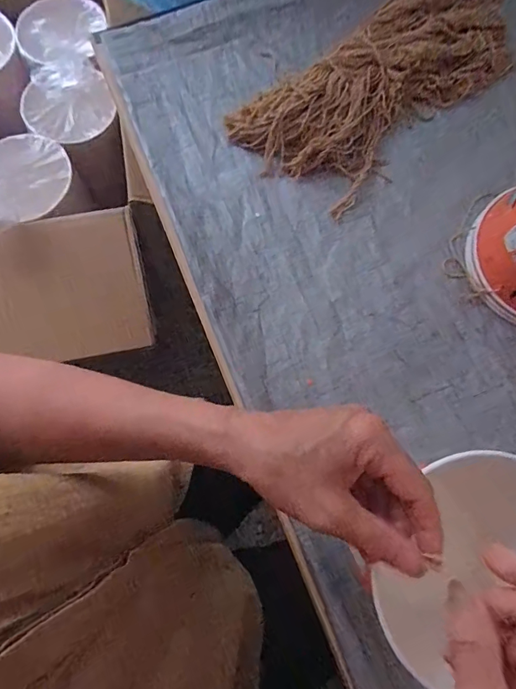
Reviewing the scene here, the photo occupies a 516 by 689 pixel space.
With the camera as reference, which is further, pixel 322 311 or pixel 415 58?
pixel 415 58

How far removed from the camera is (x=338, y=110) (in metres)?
0.50

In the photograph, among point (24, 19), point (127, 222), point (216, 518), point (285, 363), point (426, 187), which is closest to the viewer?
point (285, 363)

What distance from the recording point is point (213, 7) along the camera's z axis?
1.813 ft

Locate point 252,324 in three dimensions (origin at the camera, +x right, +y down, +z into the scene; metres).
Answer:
(-0.006, -0.021, 0.470)

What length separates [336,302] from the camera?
481 mm

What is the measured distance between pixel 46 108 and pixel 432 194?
0.67 metres

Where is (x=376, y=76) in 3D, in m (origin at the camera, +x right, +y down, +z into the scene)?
(0.137, -0.310, 0.514)

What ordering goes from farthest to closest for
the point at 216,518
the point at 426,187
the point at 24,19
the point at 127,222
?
the point at 24,19 → the point at 127,222 → the point at 216,518 → the point at 426,187

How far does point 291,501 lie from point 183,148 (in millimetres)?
434

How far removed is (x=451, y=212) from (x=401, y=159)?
0.284 ft

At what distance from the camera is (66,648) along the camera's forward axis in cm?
21.2

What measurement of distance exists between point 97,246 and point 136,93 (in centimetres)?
27.3

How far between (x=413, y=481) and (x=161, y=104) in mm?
501

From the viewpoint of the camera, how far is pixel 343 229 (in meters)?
0.50

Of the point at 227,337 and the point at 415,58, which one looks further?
the point at 415,58

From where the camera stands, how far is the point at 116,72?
536 mm

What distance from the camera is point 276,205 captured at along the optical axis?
1.654 feet

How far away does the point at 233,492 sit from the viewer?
0.59 meters

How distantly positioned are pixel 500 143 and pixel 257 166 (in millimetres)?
288

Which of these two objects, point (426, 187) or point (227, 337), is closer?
point (227, 337)

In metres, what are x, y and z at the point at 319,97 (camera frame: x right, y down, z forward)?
(0.069, -0.276, 0.494)

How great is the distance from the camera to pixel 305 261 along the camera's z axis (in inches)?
19.34
